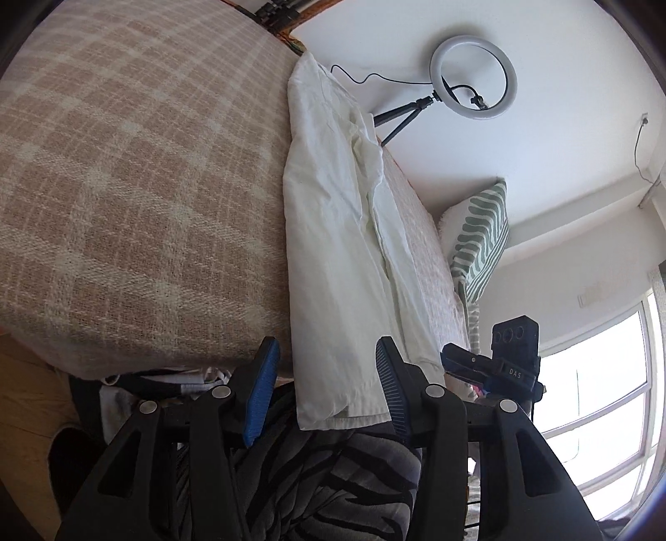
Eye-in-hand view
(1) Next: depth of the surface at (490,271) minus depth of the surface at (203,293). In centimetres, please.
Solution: 110.6 centimeters
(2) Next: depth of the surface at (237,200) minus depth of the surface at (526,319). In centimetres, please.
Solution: -13.4 centimeters
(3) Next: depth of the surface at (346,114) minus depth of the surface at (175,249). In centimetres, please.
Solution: 29.4 centimeters
